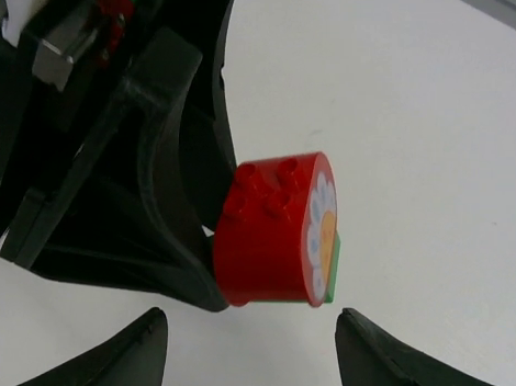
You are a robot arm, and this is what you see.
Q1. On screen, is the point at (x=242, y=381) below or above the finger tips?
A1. below

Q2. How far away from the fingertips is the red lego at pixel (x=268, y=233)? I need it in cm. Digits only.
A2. 3.0

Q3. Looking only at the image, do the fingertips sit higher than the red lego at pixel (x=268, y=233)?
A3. no

